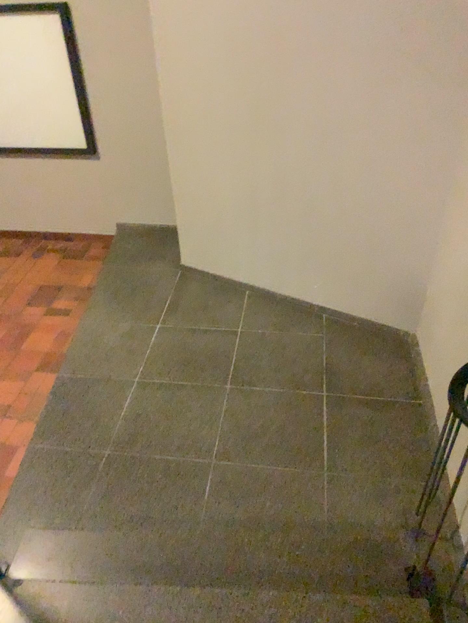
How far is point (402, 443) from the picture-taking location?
109 inches

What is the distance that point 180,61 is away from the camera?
322 centimetres

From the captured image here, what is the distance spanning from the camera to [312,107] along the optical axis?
294cm

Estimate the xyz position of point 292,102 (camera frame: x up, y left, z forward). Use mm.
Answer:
(1165, -342, 2984)

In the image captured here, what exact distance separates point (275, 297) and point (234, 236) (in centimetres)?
54

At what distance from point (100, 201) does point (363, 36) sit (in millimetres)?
2841

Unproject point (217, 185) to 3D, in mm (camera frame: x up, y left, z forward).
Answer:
(828, 111, 3586)

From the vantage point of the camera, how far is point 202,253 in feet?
13.1

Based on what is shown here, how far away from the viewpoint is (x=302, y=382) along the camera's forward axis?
3156mm

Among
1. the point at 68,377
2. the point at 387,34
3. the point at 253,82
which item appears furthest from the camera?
the point at 68,377

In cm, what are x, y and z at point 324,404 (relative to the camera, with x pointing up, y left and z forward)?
(-57, -53, 301)

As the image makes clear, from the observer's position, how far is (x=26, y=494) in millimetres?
2602

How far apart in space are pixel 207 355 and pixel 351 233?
120cm

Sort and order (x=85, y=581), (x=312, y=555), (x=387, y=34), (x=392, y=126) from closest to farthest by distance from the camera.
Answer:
(x=85, y=581) < (x=312, y=555) < (x=387, y=34) < (x=392, y=126)

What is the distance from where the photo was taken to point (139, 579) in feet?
6.59

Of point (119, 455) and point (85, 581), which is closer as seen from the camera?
point (85, 581)

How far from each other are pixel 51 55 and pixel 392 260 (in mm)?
3009

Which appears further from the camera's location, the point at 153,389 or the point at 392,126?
the point at 153,389

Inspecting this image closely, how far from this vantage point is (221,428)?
114 inches

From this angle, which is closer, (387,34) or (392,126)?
(387,34)

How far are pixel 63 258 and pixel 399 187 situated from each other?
3.07 metres

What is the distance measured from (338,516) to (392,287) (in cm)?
151

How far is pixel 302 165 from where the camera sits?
125 inches
